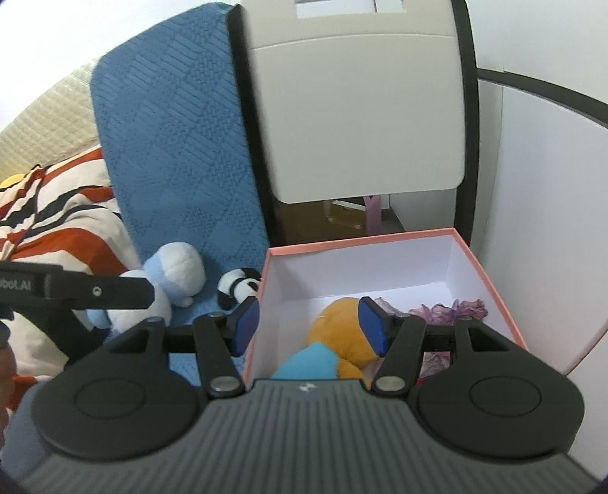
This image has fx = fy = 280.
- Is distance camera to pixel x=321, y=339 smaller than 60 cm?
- yes
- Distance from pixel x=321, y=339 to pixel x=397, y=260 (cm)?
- ~18.3 cm
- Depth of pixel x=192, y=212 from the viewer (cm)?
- ~47.7 cm
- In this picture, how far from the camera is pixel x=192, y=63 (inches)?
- ~14.0 in
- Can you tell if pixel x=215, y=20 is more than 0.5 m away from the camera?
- no
